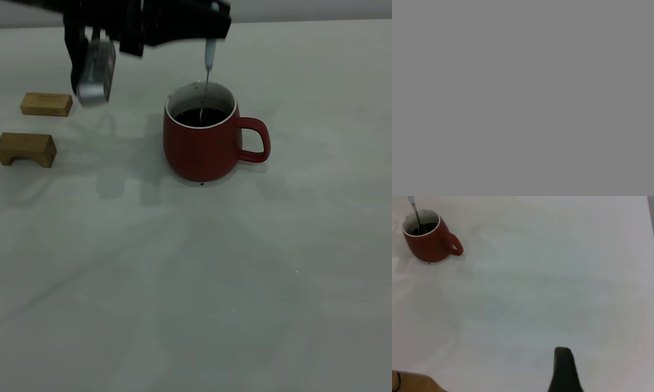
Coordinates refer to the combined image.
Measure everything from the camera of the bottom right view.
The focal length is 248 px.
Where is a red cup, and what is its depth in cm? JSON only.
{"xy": [429, 243], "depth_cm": 52.5}
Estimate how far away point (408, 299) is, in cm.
52.9
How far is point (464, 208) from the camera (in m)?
0.66
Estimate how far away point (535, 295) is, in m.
0.53
